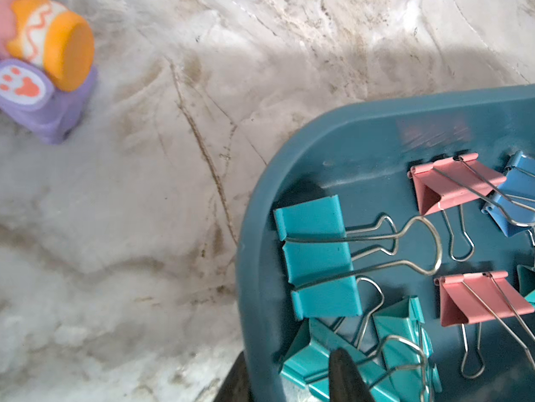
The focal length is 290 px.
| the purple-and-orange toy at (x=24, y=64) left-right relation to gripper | left |
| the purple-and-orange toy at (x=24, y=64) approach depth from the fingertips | 3 cm |
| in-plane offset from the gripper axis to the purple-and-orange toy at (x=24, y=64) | left by 8 cm, then up by 8 cm |
